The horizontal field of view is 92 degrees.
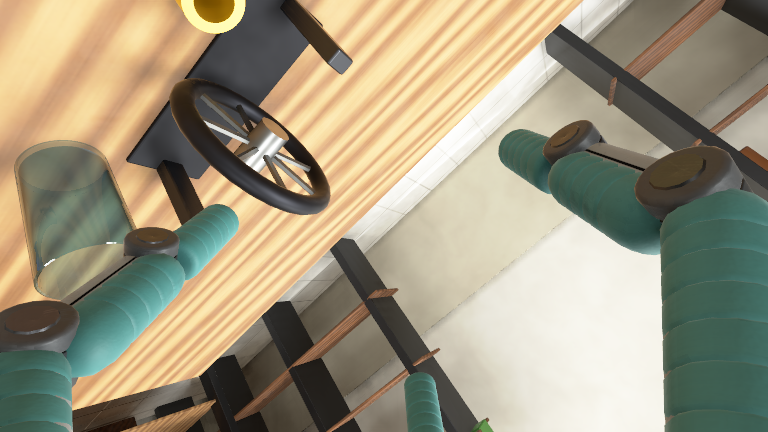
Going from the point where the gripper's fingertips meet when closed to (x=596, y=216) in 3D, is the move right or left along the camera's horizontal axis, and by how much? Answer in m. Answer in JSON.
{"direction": "right", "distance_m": 0.046}

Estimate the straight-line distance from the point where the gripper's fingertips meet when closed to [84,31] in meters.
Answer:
0.375

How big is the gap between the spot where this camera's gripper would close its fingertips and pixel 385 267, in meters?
3.092

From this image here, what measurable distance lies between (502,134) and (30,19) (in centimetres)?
291.0

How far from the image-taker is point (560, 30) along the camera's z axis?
2.137 metres

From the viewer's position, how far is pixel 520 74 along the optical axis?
249.8cm

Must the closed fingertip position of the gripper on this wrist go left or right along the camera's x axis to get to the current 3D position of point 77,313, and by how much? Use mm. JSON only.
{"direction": "left", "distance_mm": 69}

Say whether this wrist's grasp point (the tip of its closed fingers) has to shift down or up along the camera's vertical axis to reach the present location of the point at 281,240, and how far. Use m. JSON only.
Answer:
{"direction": "down", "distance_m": 0.033}

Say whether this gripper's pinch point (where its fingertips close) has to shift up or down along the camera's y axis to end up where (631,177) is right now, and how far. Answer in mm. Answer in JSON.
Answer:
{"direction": "up", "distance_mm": 28}

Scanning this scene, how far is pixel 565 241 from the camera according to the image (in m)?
2.657

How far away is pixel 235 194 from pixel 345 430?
2517 mm

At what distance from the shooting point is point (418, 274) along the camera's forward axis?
121.28 inches

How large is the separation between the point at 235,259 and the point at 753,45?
3.174 meters

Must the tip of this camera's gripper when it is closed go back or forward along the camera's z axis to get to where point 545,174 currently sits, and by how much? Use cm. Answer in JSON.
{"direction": "back", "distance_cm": 5.3}

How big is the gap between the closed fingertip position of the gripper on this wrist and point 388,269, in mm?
3078

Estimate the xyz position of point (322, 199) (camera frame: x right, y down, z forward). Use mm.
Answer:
(-69, -19, 422)

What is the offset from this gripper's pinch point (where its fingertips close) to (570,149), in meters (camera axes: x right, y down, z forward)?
(0.050, -0.038, -0.065)

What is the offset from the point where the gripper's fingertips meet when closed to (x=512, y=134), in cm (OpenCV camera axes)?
(4.7, -5.0, -2.5)

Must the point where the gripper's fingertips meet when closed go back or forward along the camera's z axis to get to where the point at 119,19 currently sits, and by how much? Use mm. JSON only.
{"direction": "forward", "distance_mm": 183}

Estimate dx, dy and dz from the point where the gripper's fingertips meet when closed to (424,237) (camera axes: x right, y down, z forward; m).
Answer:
(0.334, 0.158, 2.934)
